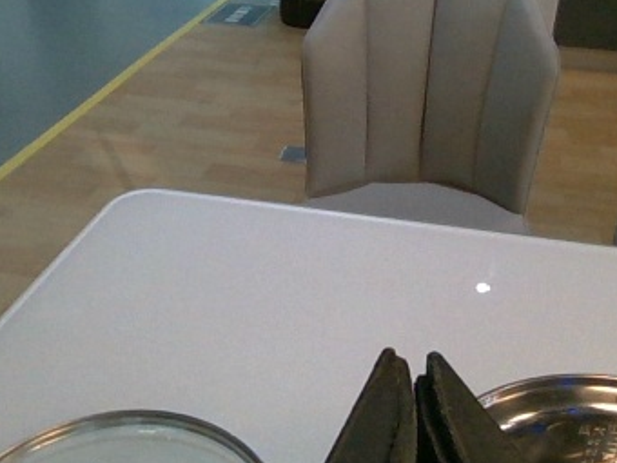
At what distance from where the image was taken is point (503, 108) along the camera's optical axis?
4.407ft

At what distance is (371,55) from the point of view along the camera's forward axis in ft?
4.578

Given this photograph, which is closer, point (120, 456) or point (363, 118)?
point (120, 456)

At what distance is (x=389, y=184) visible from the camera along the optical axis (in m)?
1.511

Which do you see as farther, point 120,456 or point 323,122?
point 323,122

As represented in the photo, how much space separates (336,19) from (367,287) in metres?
0.751

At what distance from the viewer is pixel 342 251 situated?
778 mm

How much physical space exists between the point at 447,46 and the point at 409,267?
0.758 metres

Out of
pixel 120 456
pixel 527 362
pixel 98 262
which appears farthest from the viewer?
pixel 98 262

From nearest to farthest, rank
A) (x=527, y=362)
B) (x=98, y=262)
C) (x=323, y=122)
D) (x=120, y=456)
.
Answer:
(x=120, y=456) < (x=527, y=362) < (x=98, y=262) < (x=323, y=122)

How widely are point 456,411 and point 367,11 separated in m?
1.356

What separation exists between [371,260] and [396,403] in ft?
2.237

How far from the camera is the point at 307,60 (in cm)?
134.1

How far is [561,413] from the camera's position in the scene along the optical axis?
0.386m

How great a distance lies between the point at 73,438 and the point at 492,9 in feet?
3.551

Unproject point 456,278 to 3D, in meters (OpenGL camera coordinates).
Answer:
(0.152, -0.048, -0.736)

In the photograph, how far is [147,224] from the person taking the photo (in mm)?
826

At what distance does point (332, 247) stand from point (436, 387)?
695 millimetres

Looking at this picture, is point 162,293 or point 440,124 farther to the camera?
point 440,124

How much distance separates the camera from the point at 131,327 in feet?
2.221

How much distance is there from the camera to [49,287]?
0.728m

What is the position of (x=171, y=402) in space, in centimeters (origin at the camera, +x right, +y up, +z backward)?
(-11.0, -13.8, -59.5)

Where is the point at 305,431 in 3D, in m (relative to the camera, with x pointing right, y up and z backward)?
(-0.002, -0.155, -0.565)
